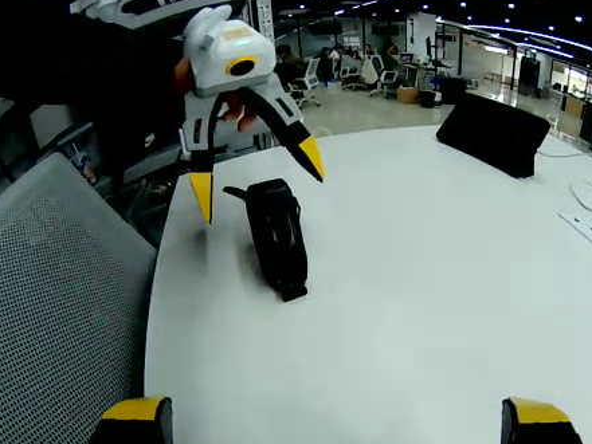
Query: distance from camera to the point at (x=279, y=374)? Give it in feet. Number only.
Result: 0.6
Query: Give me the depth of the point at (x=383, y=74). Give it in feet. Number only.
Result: 14.8
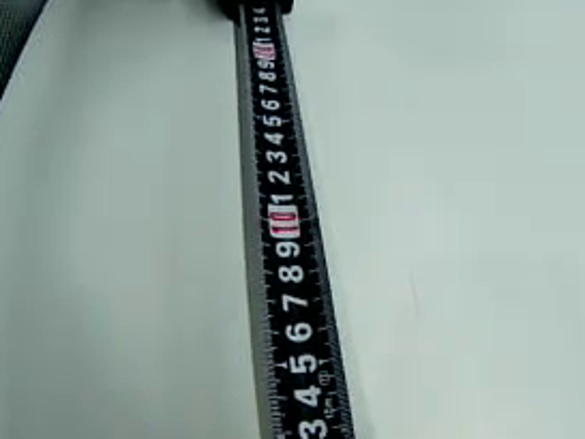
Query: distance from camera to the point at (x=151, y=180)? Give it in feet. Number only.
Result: 0.6
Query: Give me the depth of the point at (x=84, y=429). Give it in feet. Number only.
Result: 0.4
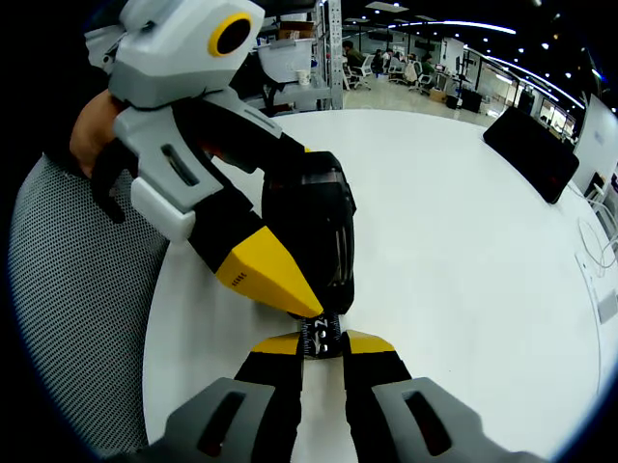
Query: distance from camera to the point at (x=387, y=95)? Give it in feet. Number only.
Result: 9.9
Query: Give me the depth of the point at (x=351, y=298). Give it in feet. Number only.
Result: 0.4
